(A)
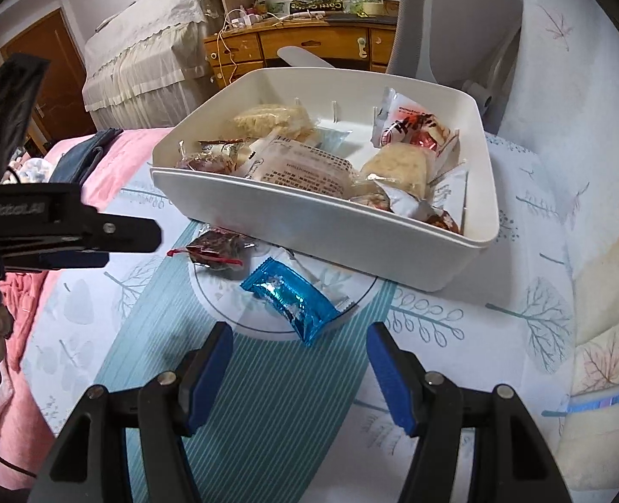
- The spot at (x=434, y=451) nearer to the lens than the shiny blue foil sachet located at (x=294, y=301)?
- yes
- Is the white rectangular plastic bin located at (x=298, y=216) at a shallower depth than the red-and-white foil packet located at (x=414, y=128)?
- yes
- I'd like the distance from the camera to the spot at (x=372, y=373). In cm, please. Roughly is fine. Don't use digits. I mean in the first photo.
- eighteen centimetres
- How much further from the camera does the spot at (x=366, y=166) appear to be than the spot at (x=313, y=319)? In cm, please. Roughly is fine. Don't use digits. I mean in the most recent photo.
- four centimetres
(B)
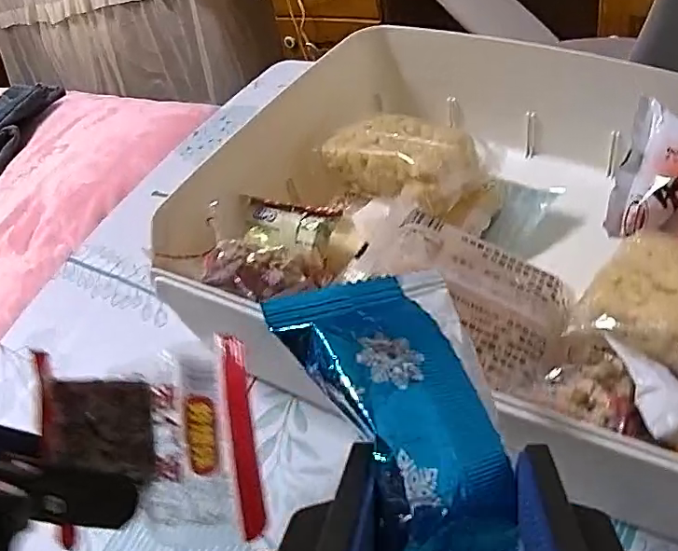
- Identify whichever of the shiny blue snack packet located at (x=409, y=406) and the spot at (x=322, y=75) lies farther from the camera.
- the spot at (x=322, y=75)
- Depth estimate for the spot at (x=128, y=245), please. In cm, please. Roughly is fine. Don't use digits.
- forty-two centimetres
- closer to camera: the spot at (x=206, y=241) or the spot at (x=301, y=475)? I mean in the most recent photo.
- the spot at (x=301, y=475)
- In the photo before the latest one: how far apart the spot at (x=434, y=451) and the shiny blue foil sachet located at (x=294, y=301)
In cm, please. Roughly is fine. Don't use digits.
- sixteen centimetres
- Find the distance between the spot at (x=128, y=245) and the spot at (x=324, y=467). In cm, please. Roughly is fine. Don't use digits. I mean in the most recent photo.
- twenty-five centimetres
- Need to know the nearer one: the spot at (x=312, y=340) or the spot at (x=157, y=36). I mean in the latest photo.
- the spot at (x=312, y=340)
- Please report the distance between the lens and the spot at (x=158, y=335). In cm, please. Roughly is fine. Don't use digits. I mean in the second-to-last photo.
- twenty-one centimetres
